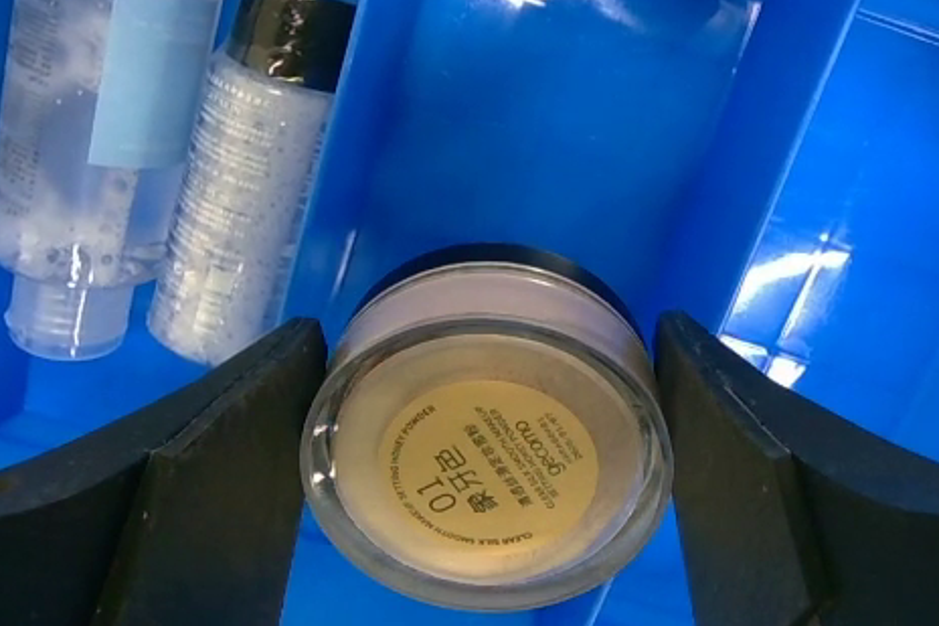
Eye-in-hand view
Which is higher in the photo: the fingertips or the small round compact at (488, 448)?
the fingertips

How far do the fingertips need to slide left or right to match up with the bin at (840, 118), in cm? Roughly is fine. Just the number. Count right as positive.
8

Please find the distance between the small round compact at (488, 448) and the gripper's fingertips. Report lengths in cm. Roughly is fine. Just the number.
3

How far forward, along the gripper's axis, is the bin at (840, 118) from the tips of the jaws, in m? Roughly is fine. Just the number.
0.06

